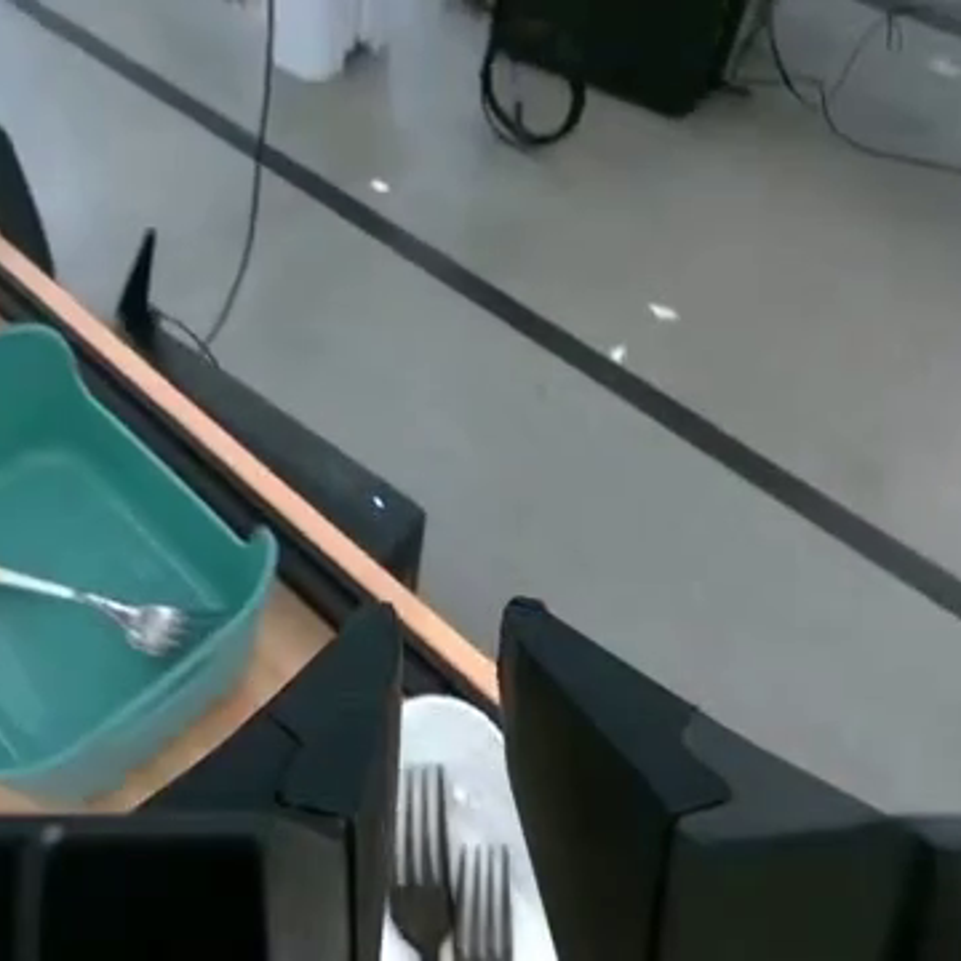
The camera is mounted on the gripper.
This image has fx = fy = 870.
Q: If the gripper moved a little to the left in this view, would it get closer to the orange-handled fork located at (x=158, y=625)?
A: Yes
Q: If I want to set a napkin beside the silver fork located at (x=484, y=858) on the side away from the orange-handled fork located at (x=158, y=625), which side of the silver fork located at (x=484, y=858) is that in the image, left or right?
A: Right
